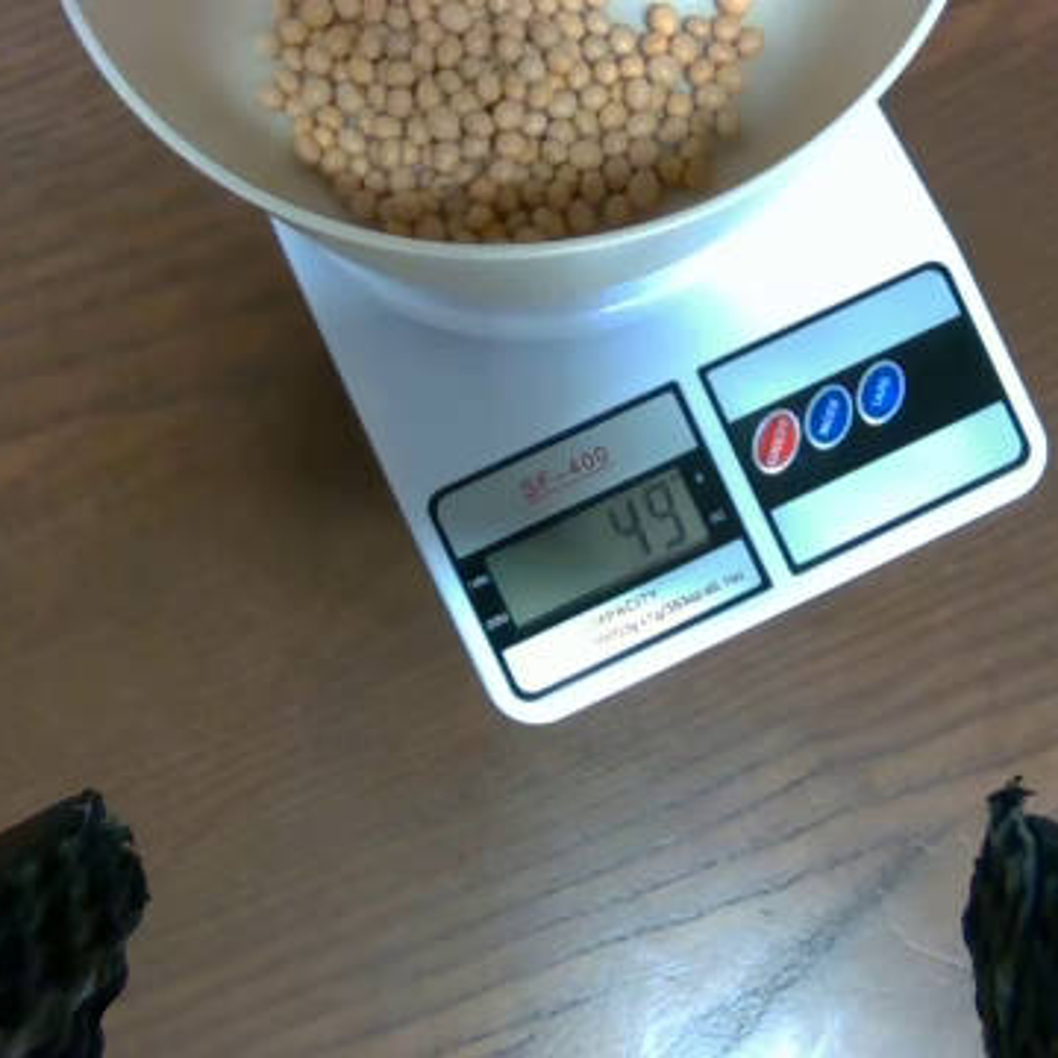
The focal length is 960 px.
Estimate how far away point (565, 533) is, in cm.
23.1
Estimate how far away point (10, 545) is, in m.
0.253
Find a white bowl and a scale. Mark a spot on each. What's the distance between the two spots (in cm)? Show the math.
White bowl: at (171, 45), depth ≈ 19.2 cm
Scale: at (674, 451), depth ≈ 23.2 cm
Gap across the image ≈ 13.3 cm
Depth gap = 23.2 − 19.2 = 4.0 cm
Straight-line distance = √(gap across the image² + depth gap²) = √(13.3² + 4.0²) = 13.9 cm
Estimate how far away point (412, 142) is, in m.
0.216
